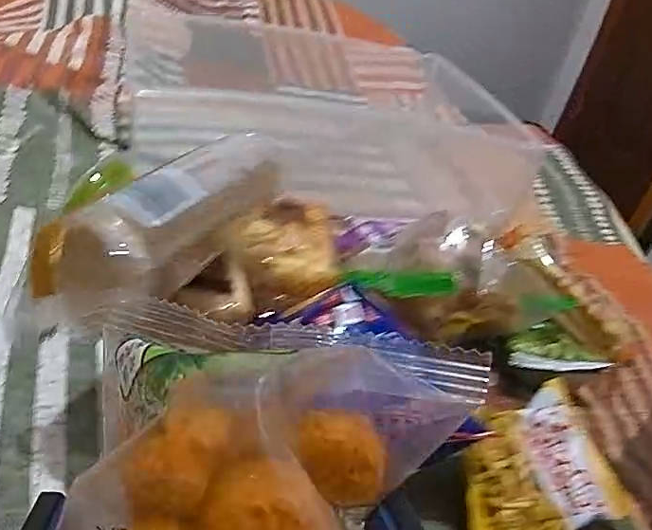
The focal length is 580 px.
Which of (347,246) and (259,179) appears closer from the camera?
(259,179)

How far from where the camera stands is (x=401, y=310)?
248mm

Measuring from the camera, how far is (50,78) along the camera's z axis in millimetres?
375

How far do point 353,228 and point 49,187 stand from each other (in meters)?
0.174

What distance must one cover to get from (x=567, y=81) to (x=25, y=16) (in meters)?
2.270

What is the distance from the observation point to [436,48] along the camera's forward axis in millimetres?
2033

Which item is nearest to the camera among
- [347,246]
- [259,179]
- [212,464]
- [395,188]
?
[212,464]

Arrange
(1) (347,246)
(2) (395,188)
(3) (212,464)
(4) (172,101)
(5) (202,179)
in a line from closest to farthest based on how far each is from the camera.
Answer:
1. (3) (212,464)
2. (5) (202,179)
3. (4) (172,101)
4. (1) (347,246)
5. (2) (395,188)

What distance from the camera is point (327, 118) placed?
0.297m

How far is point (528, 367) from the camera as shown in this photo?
24.7 centimetres

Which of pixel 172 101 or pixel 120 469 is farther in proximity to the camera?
pixel 172 101

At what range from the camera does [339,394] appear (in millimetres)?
108

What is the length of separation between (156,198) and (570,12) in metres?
2.460

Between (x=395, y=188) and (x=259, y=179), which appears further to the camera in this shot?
(x=395, y=188)

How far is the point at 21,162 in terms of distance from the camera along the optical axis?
0.316 m

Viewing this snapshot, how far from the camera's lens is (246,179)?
0.198 meters

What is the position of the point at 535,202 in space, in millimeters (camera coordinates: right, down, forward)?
(169, -54, 447)

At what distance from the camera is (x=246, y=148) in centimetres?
21.2

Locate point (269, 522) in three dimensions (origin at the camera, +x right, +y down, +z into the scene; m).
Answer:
(-0.008, 0.040, 0.085)

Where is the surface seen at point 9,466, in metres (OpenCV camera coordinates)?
(-0.104, 0.065, 0.163)

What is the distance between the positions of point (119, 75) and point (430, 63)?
0.992ft

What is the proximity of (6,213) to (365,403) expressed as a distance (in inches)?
9.90

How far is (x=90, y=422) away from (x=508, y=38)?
2.295 m
